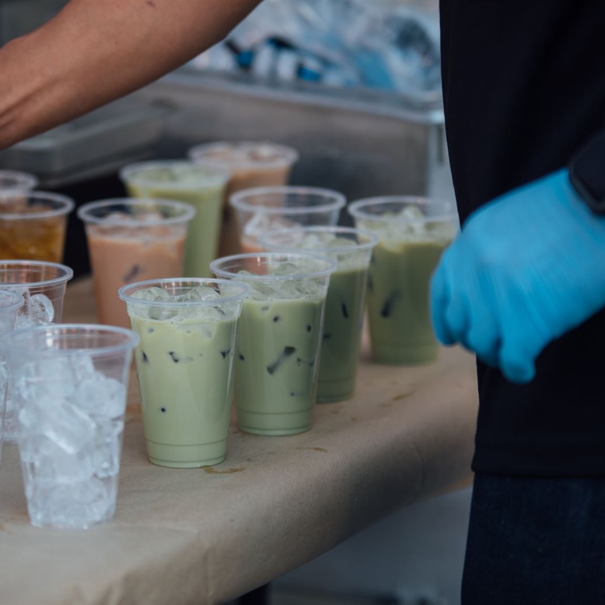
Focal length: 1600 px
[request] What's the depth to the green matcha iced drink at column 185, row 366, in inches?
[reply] ~42.2 in
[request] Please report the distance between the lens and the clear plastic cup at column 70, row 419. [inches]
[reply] ~37.8 in
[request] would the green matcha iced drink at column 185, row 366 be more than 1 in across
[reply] Yes
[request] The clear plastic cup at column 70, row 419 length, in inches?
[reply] ~4.8 in
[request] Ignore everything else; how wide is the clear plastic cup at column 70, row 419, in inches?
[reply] ~2.5 in
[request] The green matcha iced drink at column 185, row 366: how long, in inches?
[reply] ~5.0 in
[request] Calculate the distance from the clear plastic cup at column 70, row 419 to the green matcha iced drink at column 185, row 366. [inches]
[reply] ~5.3 in
